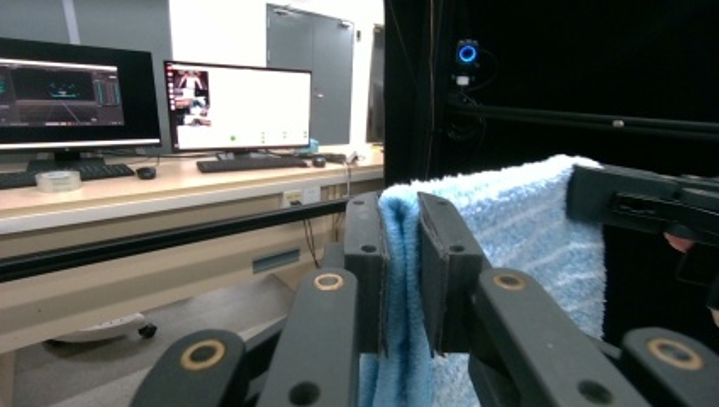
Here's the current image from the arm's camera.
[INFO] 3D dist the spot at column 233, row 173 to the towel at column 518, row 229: 1.39 meters.
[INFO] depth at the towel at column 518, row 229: 0.15 meters.
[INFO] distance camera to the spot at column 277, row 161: 1.59 meters.
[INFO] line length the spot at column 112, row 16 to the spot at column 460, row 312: 1.87 meters.
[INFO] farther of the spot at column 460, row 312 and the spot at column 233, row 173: The spot at column 233, row 173.
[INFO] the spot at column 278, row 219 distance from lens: 1.09 meters.
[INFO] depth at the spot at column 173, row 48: 1.61 meters.
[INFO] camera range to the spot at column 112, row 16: 1.45 meters.
